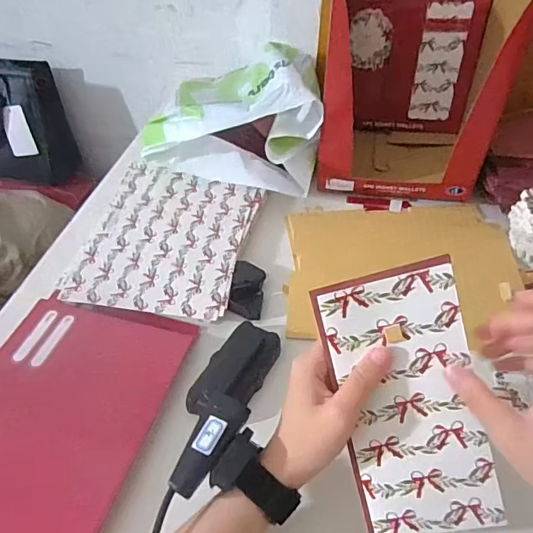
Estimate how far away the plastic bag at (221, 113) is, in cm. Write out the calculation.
Endpoints: (141, 133), (320, 133)
Physical size ≈ 24.2 cm
Size in pixels = 320 − 141 = 179 px
Focal length ≈ 450 px
Depth = focal length × physical size ÷ size in pixels = 450 × 24.2 ÷ 179 = 60.8 cm
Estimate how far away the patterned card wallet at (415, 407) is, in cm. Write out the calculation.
Endpoints: (379, 272), (444, 532)
Physical size ≈ 17.7 cm
Size in pixels = √((444 − 379)² + (532 − 272)²) = 268 px
Depth = focal length × physical size ÷ size in pixels = 450 × 17.7 ÷ 268 = 29.7 cm
